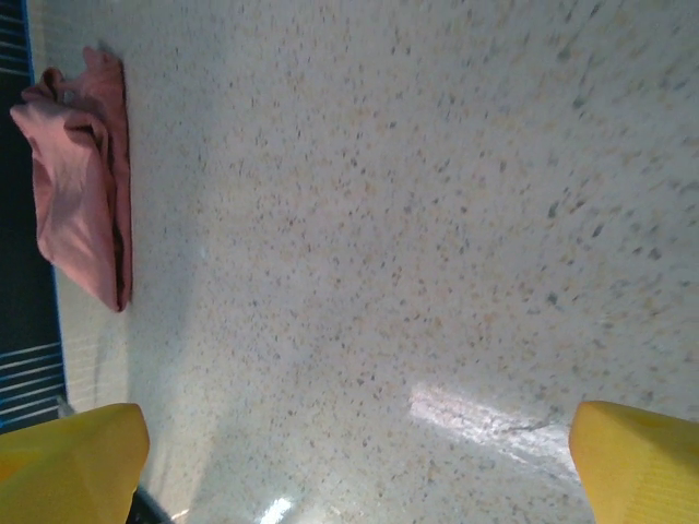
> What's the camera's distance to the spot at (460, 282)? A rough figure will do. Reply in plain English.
Approximately 178 millimeters.
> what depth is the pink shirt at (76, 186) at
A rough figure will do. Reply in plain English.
Depth: 427 millimeters.
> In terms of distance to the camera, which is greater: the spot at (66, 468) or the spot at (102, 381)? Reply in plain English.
It would be the spot at (102, 381).
